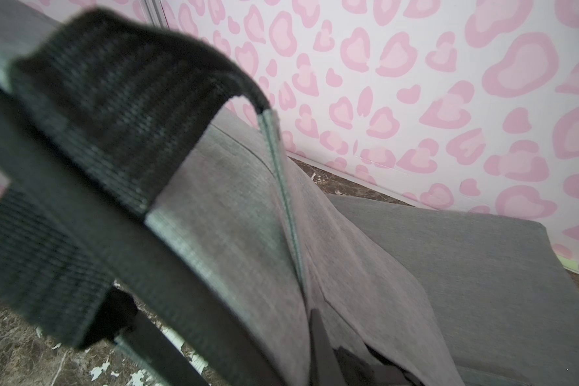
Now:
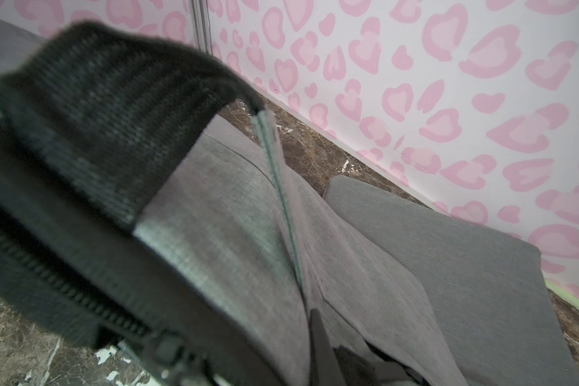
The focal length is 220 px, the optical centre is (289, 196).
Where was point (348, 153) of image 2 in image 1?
[315, 166]
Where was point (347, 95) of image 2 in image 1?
[302, 118]
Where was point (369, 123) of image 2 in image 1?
[327, 137]
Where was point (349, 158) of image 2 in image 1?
[316, 171]
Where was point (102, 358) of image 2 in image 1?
[95, 374]
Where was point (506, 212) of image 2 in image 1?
[466, 186]
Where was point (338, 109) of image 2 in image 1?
[299, 132]
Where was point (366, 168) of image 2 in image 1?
[332, 176]
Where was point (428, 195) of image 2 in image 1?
[395, 188]
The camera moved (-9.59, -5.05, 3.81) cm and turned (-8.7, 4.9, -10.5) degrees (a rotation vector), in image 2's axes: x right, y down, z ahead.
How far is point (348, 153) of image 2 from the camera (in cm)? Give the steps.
Match in image 1: (315, 166)
Lens distortion: small
Without the rotation = (315, 166) rotated by (8.7, -4.9, 10.5) degrees = (305, 135)
Parallax in x = 305 − 348 = -43 px
Pixels from centre = 305 − 289 = 16 px
Depth = (focal length × move right − pixels from centre × move ahead) / parallax = (220 × (-9.59) − 16 × 3.81) / (-43) = (-2109.8 − 60.96) / (-43) = -2170.76 / (-43) = 50.5 cm
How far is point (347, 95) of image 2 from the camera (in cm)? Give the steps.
Match in image 1: (302, 118)
Lens distortion: small, but non-square pixels can throw off triangulation
Depth ≈ 47.3 cm
